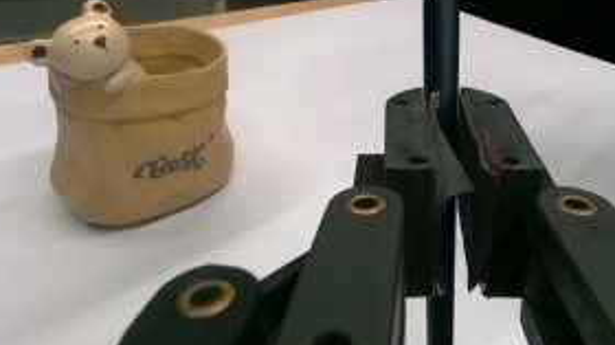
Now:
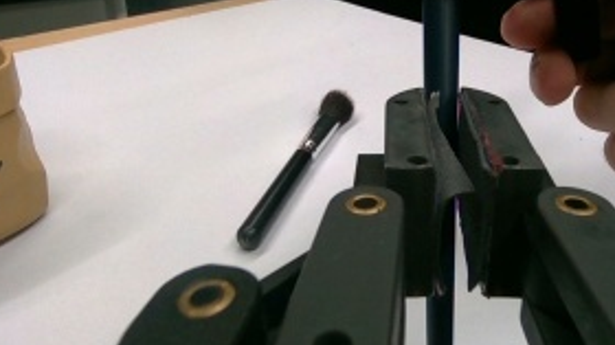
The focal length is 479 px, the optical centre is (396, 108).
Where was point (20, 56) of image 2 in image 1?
hidden
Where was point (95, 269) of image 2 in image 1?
[276, 231]
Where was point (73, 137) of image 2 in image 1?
[236, 116]
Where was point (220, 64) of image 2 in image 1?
[345, 60]
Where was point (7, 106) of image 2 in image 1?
[223, 89]
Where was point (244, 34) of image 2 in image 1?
[361, 32]
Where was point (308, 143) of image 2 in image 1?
hidden
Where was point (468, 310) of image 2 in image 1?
hidden
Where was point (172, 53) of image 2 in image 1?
[302, 47]
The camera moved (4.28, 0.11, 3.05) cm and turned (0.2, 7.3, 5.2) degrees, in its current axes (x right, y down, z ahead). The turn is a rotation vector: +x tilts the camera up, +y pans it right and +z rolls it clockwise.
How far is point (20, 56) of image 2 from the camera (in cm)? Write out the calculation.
In image 1: hidden, so can't triangulate
Estimated depth ~ 38.2 cm
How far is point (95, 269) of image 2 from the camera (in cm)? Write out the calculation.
In image 1: (276, 231)
Lens distortion: small
Without the rotation = (276, 231) rotated by (-0.2, -7.3, -5.2) degrees = (221, 251)
Shift in x = 221 - 95 = 126 px
Pixels from centre = 221 - 396 = -175 px
Depth = (focal length * move right - pixels from centre * move ahead) / shift = (479 * 4.28 - (-175) * 3.05) / 126 = (2050.12 - (-533.75)) / 126 = 2583.87 / 126 = 20.5 cm
